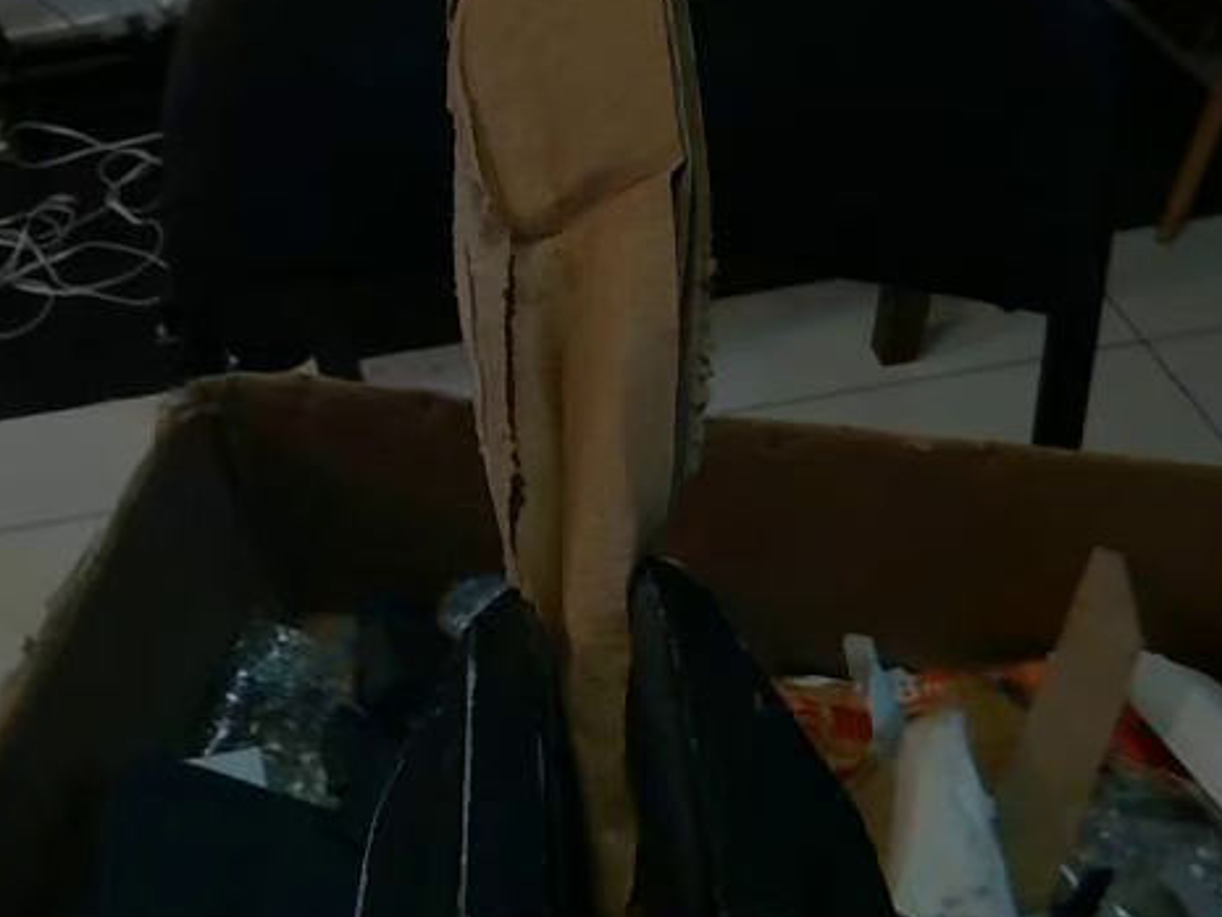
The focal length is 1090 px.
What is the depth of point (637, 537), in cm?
10.2
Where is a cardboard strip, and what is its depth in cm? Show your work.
Position in the image: (582, 151)
Edges: (488, 481), (693, 472)
Span in the image = √((693 - 488)² + (481 - 472)²) = 205 px
Real span ≈ 2.3 cm
Distance = focal length · real span / span in the image = 1090 · 2.3 / 205 = 12.2 cm
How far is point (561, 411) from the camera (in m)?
0.116
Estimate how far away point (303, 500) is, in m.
0.514
